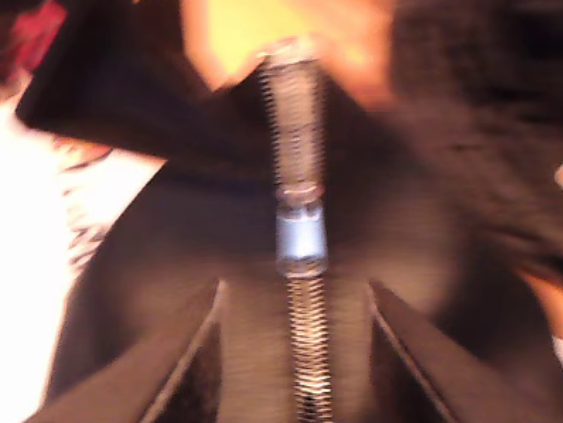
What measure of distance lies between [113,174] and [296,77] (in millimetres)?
201

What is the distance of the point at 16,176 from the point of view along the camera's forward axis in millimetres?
386

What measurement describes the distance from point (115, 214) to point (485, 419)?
0.313m

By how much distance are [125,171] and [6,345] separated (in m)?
0.120

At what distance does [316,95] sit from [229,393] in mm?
106

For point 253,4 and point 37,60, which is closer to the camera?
point 37,60

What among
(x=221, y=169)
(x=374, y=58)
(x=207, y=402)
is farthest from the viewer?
(x=374, y=58)

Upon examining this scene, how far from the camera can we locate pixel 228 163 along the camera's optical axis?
0.219 metres

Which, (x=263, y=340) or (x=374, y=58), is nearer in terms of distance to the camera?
(x=263, y=340)

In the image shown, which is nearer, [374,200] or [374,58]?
[374,200]

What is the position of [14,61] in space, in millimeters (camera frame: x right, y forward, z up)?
(-82, 196, 46)

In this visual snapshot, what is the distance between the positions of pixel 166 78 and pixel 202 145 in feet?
0.084

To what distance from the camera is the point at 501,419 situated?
8.2 centimetres

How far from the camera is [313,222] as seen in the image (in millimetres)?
227

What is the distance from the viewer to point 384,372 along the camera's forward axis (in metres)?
0.117

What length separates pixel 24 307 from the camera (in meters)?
0.330

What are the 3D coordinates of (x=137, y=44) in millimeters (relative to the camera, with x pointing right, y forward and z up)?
(-45, 199, 53)

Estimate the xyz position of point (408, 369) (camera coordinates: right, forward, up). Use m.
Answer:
(0.020, 0.101, -0.024)

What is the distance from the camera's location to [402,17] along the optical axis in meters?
0.444

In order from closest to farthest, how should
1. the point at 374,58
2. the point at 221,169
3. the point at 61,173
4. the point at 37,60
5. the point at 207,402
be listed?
1. the point at 207,402
2. the point at 37,60
3. the point at 221,169
4. the point at 61,173
5. the point at 374,58

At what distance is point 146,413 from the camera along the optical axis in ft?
0.276

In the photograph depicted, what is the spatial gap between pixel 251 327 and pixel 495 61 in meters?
0.290

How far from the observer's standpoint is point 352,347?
22.1 centimetres
